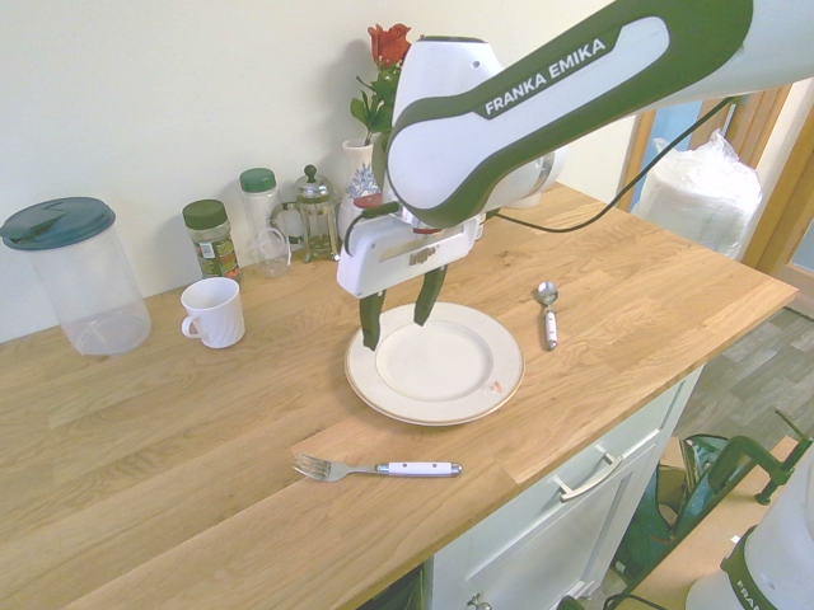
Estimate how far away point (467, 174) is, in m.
0.36
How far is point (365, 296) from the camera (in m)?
0.58
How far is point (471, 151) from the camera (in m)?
0.35
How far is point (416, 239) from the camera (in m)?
0.56
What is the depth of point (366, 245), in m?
0.50
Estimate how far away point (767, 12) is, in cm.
25.7
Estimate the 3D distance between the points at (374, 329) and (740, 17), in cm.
43.8
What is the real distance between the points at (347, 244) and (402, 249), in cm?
7.2
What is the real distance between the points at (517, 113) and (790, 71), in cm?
15.1
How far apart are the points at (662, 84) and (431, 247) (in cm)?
32.8
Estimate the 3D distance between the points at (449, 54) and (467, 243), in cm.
24.4
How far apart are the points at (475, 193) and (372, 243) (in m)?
0.16
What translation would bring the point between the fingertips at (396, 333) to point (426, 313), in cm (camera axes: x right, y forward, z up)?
4.0, 0.7, 2.7
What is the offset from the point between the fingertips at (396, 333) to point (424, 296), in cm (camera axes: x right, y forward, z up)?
3.7, -0.1, 4.9
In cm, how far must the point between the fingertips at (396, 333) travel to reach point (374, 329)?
6.5
